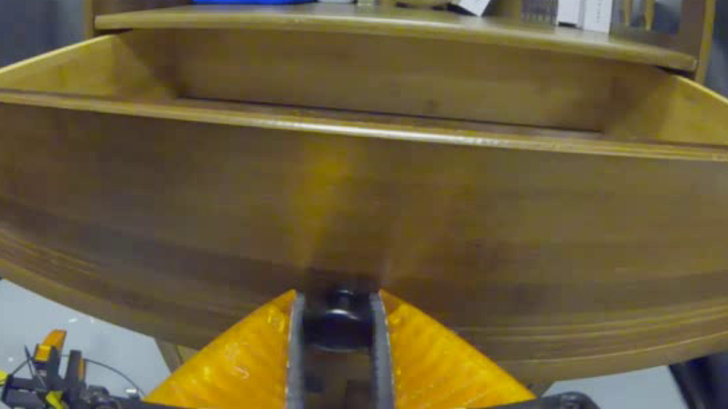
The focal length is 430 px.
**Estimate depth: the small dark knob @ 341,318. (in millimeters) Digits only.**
132

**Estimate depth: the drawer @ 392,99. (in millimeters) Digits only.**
413

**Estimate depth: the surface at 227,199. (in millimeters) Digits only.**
131

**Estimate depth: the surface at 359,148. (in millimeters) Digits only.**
117

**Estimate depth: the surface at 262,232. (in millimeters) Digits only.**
137

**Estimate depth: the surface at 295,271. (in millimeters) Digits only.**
146

